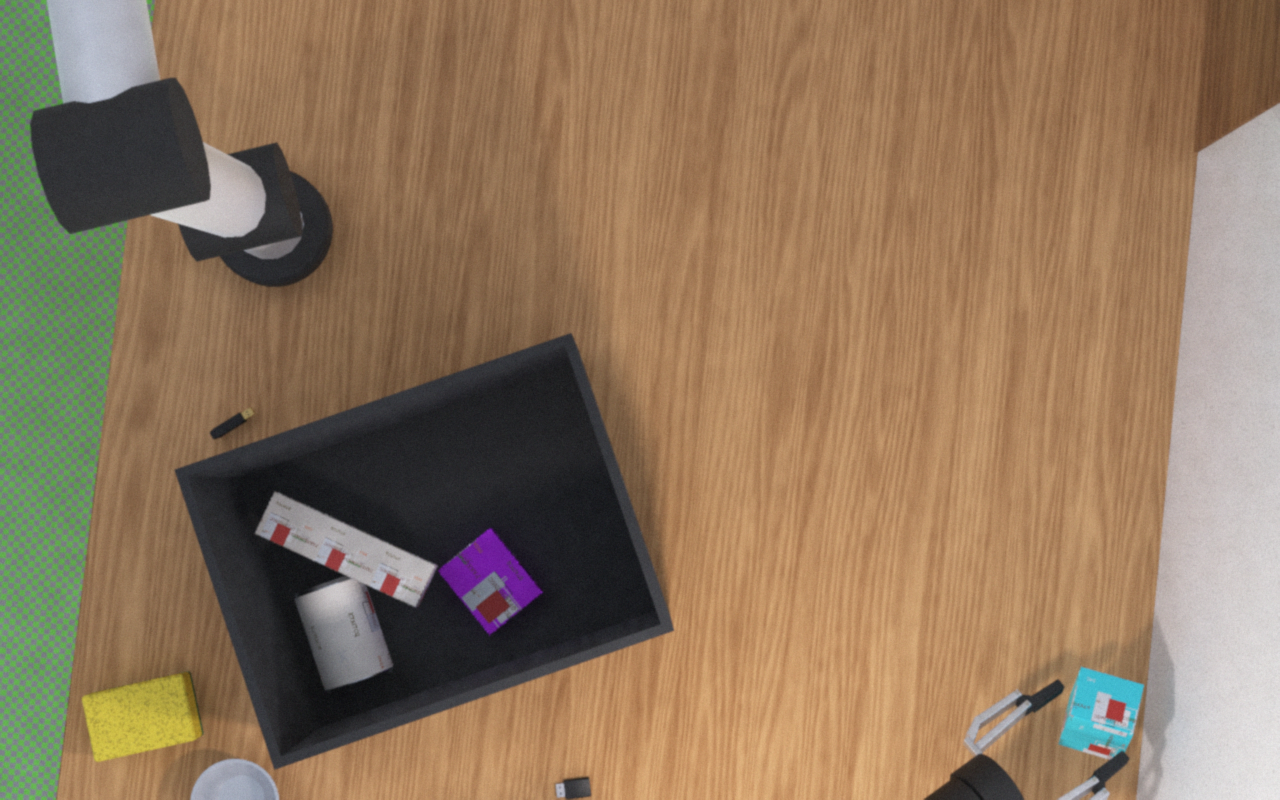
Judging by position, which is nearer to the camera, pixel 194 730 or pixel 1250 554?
pixel 1250 554

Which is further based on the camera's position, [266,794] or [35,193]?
[35,193]

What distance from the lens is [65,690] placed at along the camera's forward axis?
2.568 m

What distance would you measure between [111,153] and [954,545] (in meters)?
1.022

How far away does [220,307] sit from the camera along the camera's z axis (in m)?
1.987

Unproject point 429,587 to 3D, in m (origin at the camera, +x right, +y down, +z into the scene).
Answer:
(-0.224, 0.200, 1.970)

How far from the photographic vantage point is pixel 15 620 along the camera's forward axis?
2573mm

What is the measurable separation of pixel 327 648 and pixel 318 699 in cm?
9.5

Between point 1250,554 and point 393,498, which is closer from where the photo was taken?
point 1250,554

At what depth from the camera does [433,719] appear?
1.966 m

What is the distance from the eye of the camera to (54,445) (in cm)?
258.5

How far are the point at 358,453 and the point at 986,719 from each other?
71.1cm

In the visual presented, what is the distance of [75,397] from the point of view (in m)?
2.588

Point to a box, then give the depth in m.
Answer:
[1101,714], 1.829 m

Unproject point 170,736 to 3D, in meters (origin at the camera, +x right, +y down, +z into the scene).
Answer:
(-0.490, 0.351, 1.927)

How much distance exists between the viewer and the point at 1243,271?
1796 mm

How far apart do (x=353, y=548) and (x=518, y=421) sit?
227mm

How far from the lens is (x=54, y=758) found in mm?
2563
